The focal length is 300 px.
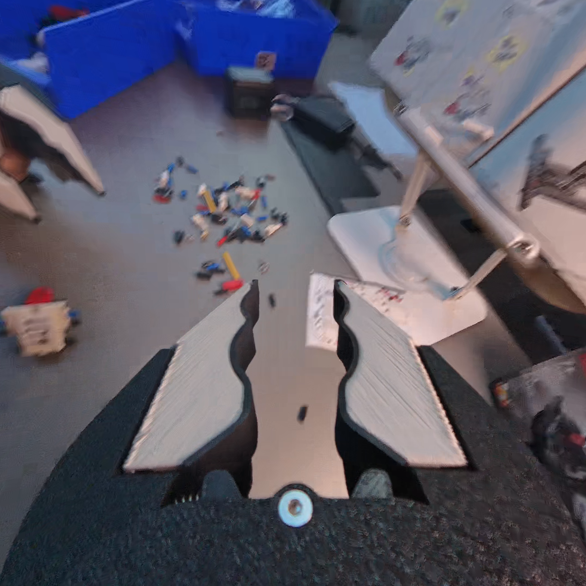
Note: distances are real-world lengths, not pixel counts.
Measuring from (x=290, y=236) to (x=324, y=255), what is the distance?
0.053 m

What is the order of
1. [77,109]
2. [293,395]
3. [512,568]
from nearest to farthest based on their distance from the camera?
[512,568], [293,395], [77,109]

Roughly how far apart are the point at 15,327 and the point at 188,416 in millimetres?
268

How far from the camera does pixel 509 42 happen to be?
0.867 ft

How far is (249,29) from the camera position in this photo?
554 mm

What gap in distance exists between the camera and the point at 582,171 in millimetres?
220

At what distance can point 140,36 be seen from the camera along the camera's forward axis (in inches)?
18.87

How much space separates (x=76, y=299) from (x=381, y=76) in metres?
0.403

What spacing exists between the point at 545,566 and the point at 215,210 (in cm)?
41.7

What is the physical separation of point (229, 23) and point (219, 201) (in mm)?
341

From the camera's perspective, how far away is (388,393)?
76 mm

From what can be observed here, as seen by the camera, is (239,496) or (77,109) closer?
(239,496)

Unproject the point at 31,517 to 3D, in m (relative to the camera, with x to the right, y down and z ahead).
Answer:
(-0.047, 0.040, 0.052)

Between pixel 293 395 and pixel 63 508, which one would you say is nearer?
pixel 63 508

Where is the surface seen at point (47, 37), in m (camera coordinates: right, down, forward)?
(-0.263, -0.272, 0.351)

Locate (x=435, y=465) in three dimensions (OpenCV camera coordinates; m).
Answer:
(0.030, 0.036, 0.059)

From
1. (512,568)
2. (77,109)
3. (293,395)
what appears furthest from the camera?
(77,109)

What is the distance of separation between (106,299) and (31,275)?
7.2 centimetres

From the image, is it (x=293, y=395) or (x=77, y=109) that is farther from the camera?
(x=77, y=109)

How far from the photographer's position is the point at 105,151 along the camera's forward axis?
41.7cm

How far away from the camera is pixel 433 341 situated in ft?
1.212

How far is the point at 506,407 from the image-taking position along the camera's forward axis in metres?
0.324

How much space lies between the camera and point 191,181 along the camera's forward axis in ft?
1.397
